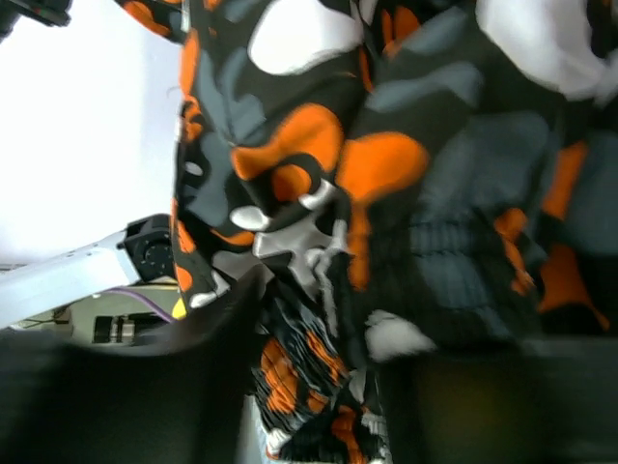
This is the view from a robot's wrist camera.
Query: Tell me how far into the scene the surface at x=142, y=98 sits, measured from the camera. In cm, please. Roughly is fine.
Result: It's roughly 66 cm from the lens.
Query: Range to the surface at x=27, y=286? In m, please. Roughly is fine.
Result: Depth: 0.44 m.
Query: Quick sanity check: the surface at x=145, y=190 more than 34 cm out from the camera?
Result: Yes
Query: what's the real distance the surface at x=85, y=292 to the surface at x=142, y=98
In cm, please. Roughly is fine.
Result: Roughly 37 cm.
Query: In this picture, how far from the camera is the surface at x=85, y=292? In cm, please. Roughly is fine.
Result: 45 cm, roughly.
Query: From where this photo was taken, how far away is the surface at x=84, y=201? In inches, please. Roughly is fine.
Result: The depth is 28 in.
